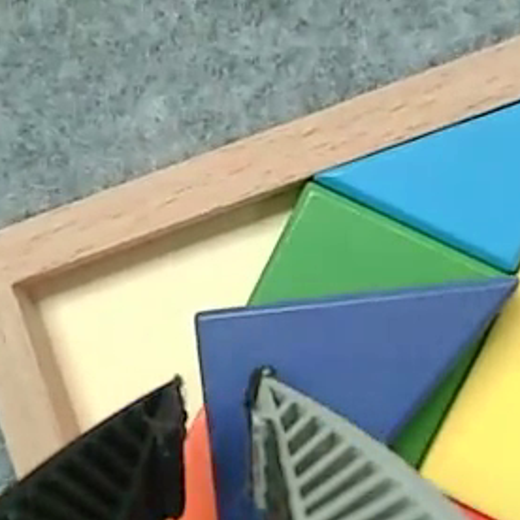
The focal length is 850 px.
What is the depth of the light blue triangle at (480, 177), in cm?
13.2
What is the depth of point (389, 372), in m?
0.127
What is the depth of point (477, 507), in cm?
13.1
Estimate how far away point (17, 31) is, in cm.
15.1
